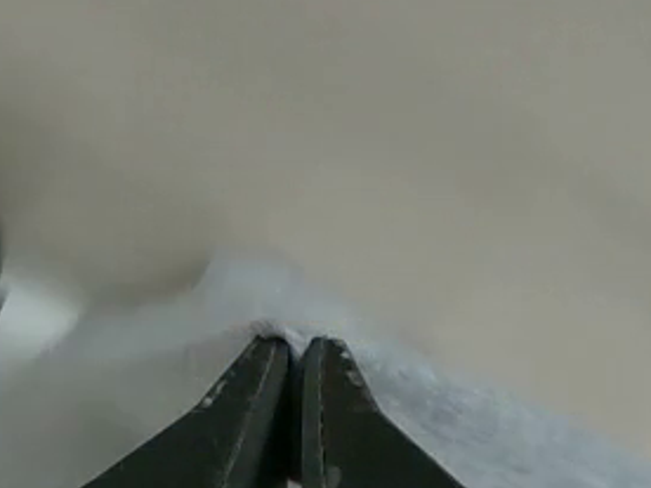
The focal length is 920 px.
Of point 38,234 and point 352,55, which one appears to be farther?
point 38,234

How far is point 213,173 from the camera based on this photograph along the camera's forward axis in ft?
2.05

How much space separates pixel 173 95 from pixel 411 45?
0.15 m

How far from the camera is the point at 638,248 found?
2.185 feet

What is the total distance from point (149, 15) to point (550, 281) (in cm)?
35.0

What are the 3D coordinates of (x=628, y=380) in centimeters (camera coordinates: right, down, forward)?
(25.5, 11.5, 77.0)

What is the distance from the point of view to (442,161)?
61.5cm

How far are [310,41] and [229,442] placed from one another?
0.48 metres

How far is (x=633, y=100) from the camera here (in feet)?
1.90

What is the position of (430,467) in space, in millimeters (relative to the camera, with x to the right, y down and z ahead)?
(10, 22, 90)

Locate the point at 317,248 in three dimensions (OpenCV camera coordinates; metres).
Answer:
(-0.006, 0.004, 0.669)

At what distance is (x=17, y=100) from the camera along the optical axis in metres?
0.59

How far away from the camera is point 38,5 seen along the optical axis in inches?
21.33

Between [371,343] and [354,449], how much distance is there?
24.97 inches

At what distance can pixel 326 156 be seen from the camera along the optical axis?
61.3 cm

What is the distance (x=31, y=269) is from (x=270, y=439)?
55.4 centimetres

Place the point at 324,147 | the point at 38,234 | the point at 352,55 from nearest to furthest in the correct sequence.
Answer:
the point at 352,55 < the point at 324,147 < the point at 38,234

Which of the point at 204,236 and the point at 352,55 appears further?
the point at 204,236

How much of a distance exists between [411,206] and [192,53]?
0.608 ft

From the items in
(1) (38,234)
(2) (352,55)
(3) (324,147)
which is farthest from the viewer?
(1) (38,234)

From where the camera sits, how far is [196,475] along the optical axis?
0.292 feet

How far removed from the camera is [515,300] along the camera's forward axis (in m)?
0.70
